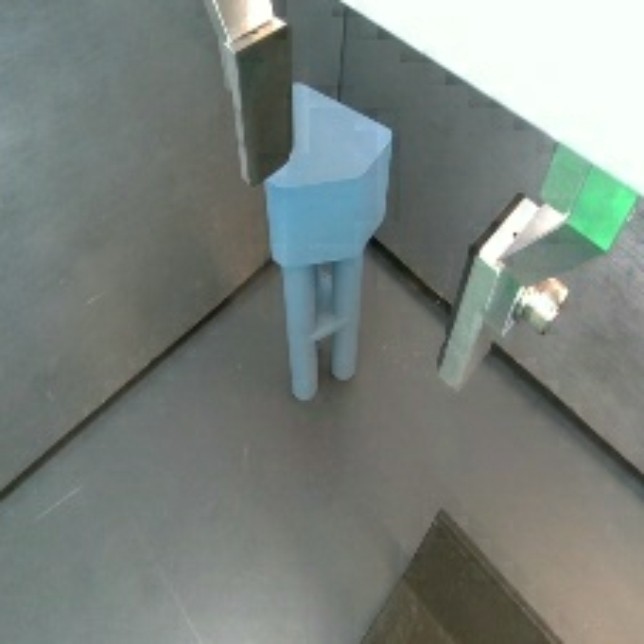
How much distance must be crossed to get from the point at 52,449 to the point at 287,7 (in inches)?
12.44

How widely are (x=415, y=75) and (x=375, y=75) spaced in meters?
0.04

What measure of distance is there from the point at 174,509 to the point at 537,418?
25.4 cm

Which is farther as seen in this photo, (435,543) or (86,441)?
(86,441)

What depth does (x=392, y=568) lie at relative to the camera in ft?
0.88

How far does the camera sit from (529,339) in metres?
0.32

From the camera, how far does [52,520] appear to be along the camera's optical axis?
0.926 ft

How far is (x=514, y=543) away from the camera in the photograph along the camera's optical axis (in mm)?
273

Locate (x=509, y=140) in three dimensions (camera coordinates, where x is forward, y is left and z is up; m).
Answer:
(0.329, -0.138, 0.101)

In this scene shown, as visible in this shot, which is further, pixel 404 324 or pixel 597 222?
pixel 404 324

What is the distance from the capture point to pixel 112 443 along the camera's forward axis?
0.31 m

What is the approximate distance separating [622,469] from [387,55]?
0.978ft

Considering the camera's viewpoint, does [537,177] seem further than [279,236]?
Yes

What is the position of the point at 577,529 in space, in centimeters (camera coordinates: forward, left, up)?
(27.6, -16.2, -9.9)

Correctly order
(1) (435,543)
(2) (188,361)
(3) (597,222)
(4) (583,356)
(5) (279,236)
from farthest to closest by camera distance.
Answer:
(2) (188,361) > (4) (583,356) > (1) (435,543) > (5) (279,236) > (3) (597,222)

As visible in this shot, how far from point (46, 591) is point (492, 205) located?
0.36 meters

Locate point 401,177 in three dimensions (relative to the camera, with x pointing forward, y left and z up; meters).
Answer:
(0.375, -0.067, 0.091)

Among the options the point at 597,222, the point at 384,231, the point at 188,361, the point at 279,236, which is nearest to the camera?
the point at 597,222

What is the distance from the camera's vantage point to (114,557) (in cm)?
27.1

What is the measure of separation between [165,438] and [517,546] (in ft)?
0.78

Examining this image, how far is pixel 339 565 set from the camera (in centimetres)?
26.8

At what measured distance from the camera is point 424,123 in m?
0.36

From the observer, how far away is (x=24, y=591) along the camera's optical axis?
0.860 ft
